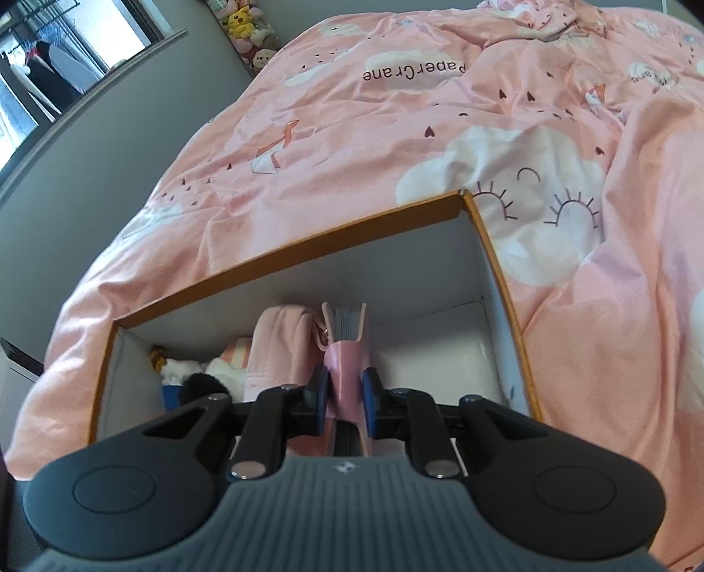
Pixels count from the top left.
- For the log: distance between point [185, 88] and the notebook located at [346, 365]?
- ~191.4 centimeters
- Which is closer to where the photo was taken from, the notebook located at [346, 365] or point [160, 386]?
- The notebook located at [346, 365]
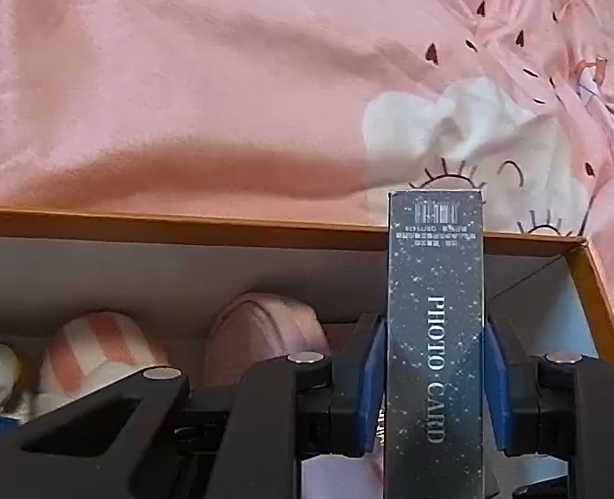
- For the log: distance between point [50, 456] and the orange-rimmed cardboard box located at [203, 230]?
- ~13.2 centimeters
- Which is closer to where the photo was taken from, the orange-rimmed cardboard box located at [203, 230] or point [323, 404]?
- Point [323, 404]
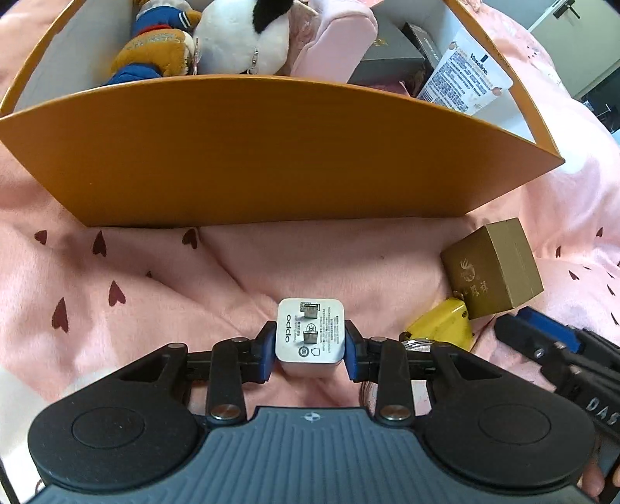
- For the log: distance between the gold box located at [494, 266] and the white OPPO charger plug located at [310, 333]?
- ~12.8 centimeters
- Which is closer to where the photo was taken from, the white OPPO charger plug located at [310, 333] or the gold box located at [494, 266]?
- The white OPPO charger plug
